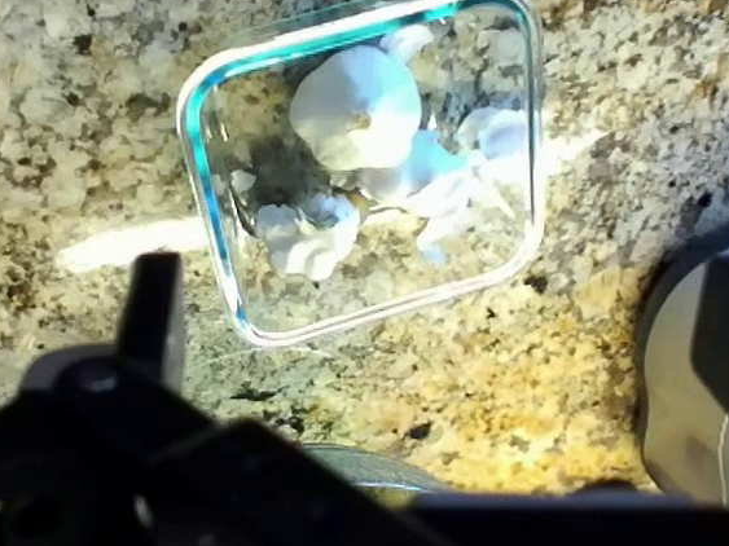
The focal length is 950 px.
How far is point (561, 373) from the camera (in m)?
0.637
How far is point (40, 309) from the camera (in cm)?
50.8
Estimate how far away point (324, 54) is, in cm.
46.6
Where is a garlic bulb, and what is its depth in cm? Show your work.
Position in the image: (356, 102)
Endpoints: (311, 149), (412, 76)
Size in pixels = √((412 - 311)² + (149 - 76)²) = 125 px
Actual size ≈ 5.8 cm
Distance from the camera = focal length · actual size / size in pixels = 950 · 5.8 / 125 = 44.1 cm
